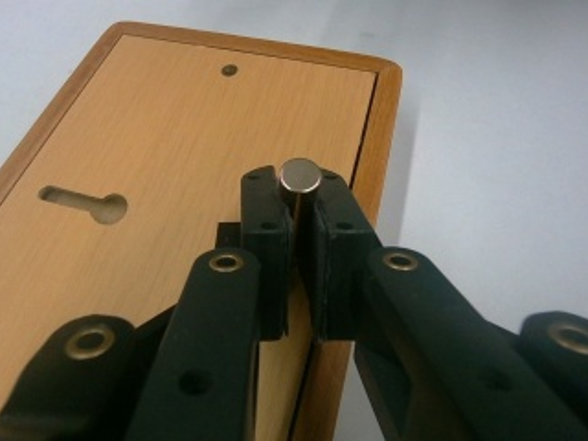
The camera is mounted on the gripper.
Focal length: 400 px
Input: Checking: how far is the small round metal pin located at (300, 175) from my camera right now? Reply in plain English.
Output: The camera sees the small round metal pin located at (300, 175) at a depth of 9.3 centimetres.
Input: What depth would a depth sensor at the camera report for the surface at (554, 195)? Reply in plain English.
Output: The surface at (554, 195) sits 14.7 centimetres from the camera.
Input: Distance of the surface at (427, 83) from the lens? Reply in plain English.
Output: The distance between the lens and the surface at (427, 83) is 17.6 centimetres.
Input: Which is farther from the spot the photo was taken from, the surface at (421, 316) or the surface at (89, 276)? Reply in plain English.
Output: Between the surface at (421, 316) and the surface at (89, 276), the one lying at greater depth is the surface at (89, 276).
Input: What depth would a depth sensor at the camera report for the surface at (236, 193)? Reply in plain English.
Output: The surface at (236, 193) has a depth from the camera of 11.4 centimetres.
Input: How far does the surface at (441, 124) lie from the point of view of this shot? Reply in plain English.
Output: The estimated depth of the surface at (441, 124) from the camera is 16.4 centimetres.
